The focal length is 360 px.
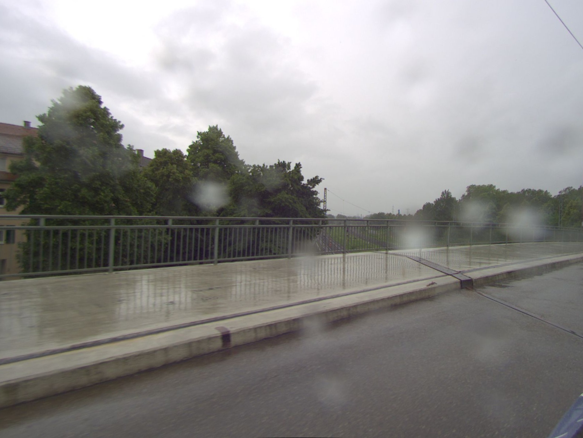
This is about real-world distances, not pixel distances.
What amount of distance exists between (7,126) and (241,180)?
2545 centimetres

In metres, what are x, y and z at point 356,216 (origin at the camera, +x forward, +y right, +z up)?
(12.49, 2.25, 0.06)

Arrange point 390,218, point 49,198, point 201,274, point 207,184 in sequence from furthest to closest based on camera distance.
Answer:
point 207,184
point 49,198
point 390,218
point 201,274

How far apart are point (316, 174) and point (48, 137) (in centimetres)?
2309

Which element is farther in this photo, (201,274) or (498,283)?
(498,283)

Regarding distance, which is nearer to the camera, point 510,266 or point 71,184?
point 510,266

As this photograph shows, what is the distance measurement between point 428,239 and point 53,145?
25485 mm

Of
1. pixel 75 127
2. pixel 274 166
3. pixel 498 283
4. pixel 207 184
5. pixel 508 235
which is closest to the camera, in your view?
pixel 498 283

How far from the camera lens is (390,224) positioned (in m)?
13.8

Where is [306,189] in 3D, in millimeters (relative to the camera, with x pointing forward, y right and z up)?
(38927, 1690, 3051)

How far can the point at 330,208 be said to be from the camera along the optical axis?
1533 inches

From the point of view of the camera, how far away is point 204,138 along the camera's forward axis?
48850 mm

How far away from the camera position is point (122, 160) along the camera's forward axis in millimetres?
29962

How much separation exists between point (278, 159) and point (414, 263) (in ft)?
95.0

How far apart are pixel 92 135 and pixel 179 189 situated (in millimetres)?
11898

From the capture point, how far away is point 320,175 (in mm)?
37983

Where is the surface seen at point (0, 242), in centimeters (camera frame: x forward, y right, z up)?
(3370, -2643, -203)

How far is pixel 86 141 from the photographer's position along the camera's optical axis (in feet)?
90.1

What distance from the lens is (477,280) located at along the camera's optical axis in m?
8.25

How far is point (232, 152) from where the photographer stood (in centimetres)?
4838

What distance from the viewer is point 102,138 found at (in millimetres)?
27049

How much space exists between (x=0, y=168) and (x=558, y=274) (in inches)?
1690

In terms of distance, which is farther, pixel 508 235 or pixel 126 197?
pixel 126 197
